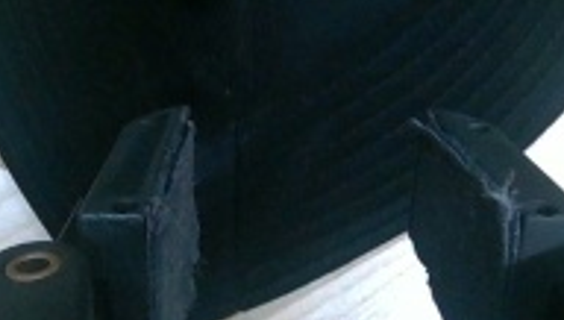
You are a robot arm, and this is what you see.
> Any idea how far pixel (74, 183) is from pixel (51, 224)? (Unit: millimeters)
14 millimetres
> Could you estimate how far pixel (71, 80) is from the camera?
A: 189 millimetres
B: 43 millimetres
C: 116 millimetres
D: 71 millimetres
A: 189 millimetres
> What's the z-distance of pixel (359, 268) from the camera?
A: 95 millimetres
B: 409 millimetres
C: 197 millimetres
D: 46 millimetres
C: 197 millimetres
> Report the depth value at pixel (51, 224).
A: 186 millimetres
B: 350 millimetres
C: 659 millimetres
A: 186 millimetres
